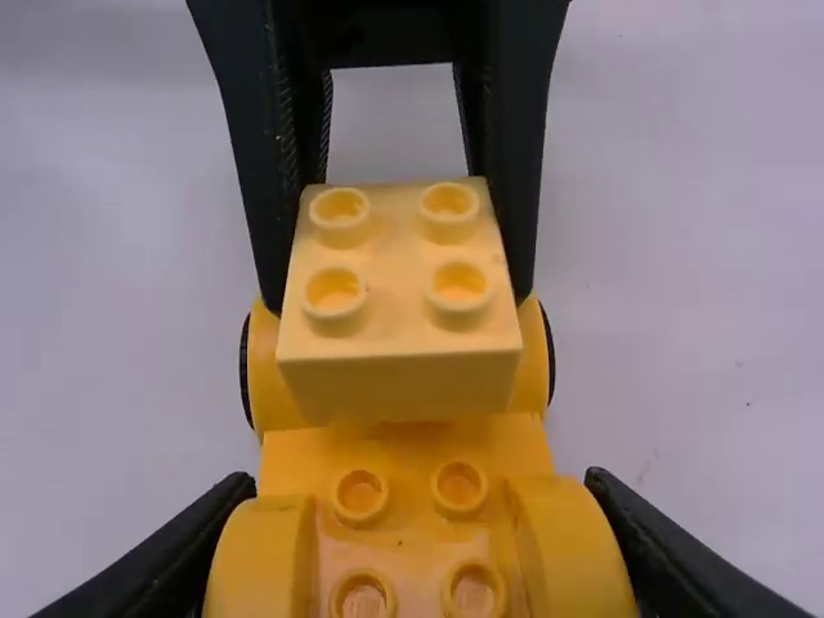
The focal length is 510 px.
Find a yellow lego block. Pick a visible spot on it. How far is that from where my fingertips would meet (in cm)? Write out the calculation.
Where the fingertips would meet: pixel (417, 500), depth ≈ 9.5 cm
Yellow lego block: pixel (402, 331), depth ≈ 7.2 cm
Forward = object depth − fingertip depth = 7.2 − 9.5 = -2.3 cm
Right of the fingertips ≈ -0.2 cm
Down from the fingertips ≈ -3.2 cm
Total distance = √(forward² + right² + down²) = √((-2.3)² + (-0.2)² + (-3.2)²) = 3.9 cm
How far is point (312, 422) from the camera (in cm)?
8.2
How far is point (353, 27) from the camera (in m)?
0.121
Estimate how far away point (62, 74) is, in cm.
23.7
